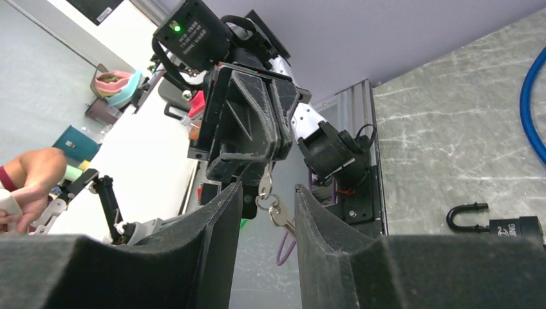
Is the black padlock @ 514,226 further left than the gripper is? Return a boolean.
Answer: False
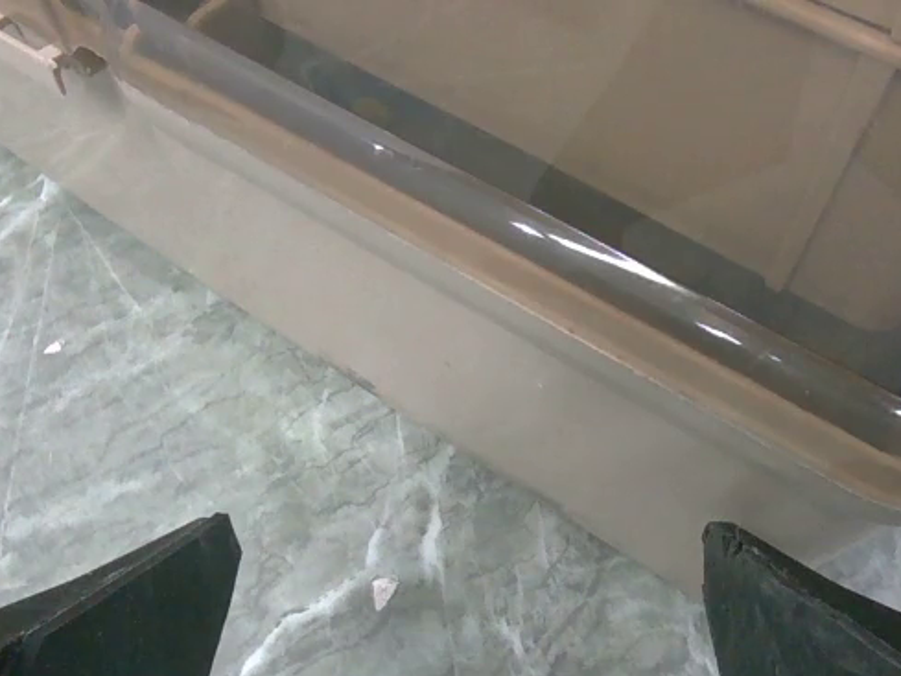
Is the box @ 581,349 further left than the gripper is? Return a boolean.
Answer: False
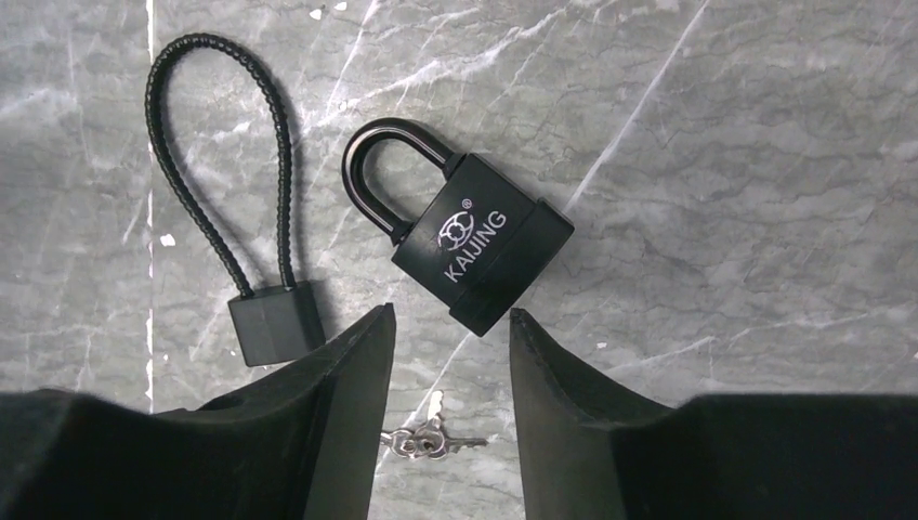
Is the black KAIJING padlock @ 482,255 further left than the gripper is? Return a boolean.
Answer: False
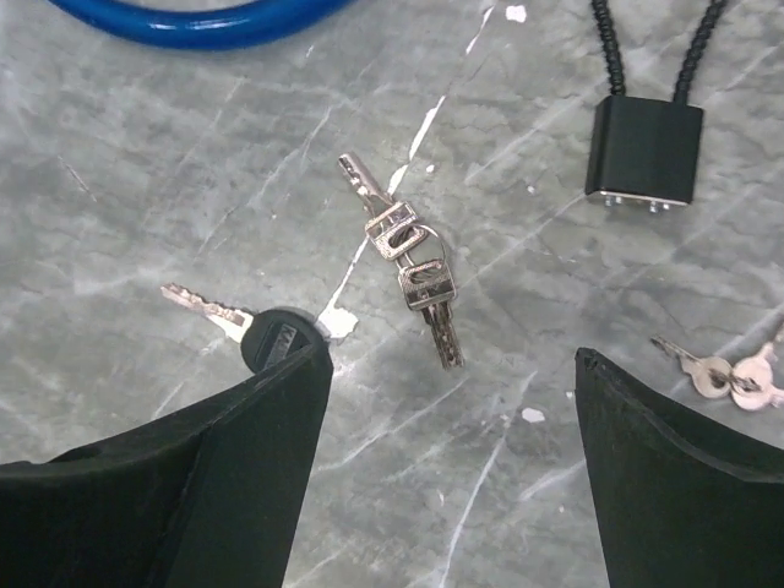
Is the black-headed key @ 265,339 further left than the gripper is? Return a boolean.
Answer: True
